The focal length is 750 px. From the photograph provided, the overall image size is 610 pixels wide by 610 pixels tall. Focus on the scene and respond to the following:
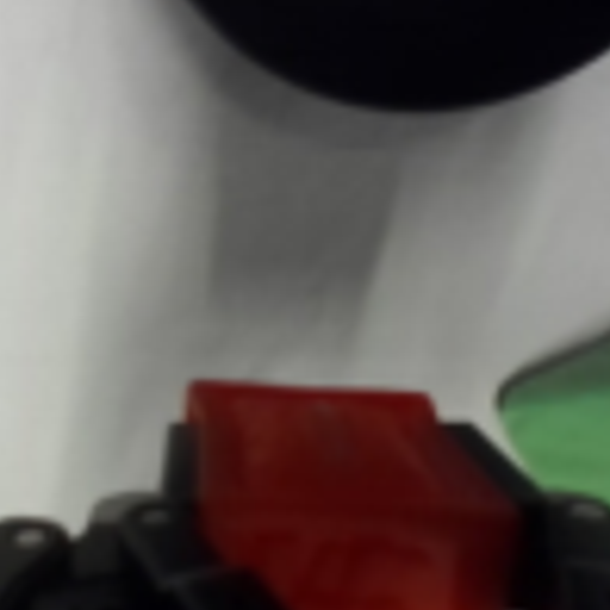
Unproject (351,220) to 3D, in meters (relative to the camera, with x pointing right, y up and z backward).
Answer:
(0.017, 0.032, -0.300)

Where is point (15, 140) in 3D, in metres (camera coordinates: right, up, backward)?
(-0.110, 0.063, -0.279)

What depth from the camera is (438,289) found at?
311mm

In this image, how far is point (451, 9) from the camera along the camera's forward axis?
0.28 meters

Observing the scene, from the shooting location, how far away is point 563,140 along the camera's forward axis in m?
0.30

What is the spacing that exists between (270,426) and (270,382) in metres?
0.17

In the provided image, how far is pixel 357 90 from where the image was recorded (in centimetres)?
23.0

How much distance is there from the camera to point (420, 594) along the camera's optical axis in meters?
0.12

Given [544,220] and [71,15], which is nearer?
[71,15]

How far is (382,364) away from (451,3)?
13.5 centimetres

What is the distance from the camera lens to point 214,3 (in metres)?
0.22

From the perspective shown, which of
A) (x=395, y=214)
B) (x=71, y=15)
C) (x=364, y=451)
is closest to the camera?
(x=364, y=451)

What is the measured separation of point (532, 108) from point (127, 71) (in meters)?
0.15

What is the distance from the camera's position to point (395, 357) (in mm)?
315

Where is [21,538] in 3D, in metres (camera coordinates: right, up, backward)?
(-0.041, -0.034, -0.103)

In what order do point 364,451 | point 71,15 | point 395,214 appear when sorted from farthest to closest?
point 395,214
point 71,15
point 364,451

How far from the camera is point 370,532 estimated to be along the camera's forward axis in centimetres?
12.1

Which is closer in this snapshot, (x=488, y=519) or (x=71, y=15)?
(x=488, y=519)

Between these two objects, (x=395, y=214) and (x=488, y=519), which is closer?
(x=488, y=519)

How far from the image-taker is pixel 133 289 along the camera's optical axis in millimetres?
297

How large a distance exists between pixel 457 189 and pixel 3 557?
0.24 metres

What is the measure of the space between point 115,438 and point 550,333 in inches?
7.22

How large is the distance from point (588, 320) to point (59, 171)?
21.7 centimetres
